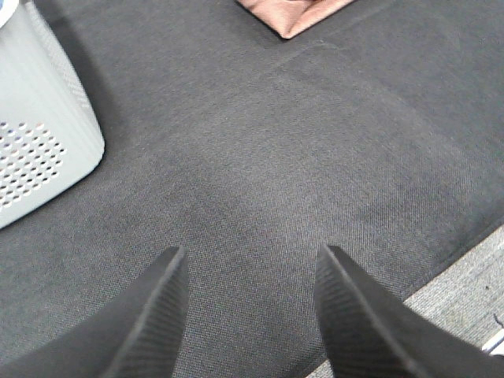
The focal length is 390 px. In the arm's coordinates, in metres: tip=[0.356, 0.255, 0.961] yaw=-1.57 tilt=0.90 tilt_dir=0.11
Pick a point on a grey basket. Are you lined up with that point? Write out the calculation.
Grey basket: pixel (39, 150)
Going straight down, the gripper lands at: (278, 351)
Offset right in the image ≈ -0.212 m
Offset up in the image ≈ 0.163 m
Image right, in the arm's axes = (cos(yaw), sin(yaw)) = (cos(-1.57), sin(-1.57)) = (0.001, -1.000)
Image up, in the arm's axes = (-sin(yaw), cos(yaw)) = (1.000, 0.001)
Move = offset right × image right + offset up × image up = -0.212 × (0.001, -1.000) + 0.163 × (1.000, 0.001) = (0.163, 0.212) m
New position = tip + move = (0.356, 0.255) + (0.163, 0.212) = (0.519, 0.467) m
Distance to move = √(0.163² + 0.212²) = 0.267 m
Lined up (within 0.02 m)? 0.267 ≥ 0.02, so no
